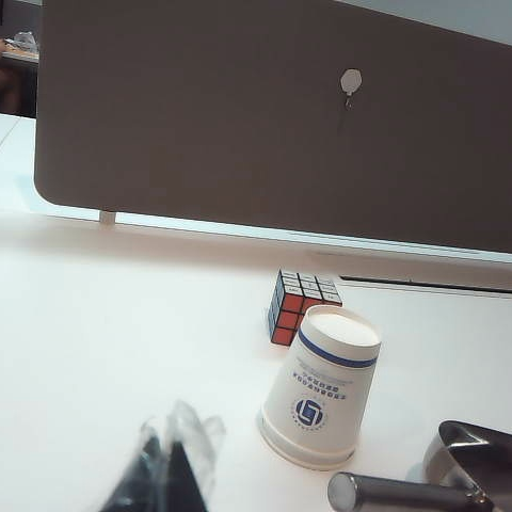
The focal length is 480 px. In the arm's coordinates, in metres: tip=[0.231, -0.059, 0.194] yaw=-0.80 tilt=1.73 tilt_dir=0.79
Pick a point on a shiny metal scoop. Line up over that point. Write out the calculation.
Shiny metal scoop: pixel (481, 469)
Where the gripper would land: below the picture
Gap right in the picture ≈ 0.225 m
Gap up in the picture ≈ 0.193 m
Picture right, in the arm's axes = (cos(yaw), sin(yaw)) = (cos(-0.80), sin(-0.80)) = (0.697, -0.717)
Picture up, in the arm's axes = (-sin(yaw), cos(yaw)) = (0.717, 0.697)
Move = gap right × picture right + gap up × picture up = 0.225 × (0.697, -0.717) + 0.193 × (0.717, 0.697) = (0.295, -0.027) m
New position = tip + move = (0.231, -0.059) + (0.295, -0.027) = (0.526, -0.086) m
Distance to move = √(0.295² + (-0.027)²) = 0.296 m
Lined up already (within 0.02 m)? 0.296 ≥ 0.02, so no
